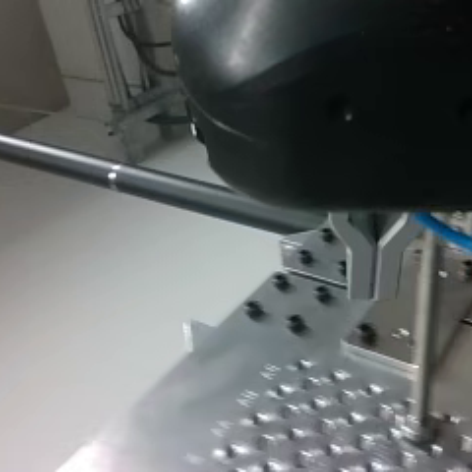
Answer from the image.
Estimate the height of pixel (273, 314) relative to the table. 0.0 cm.
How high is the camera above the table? 22.5 cm.
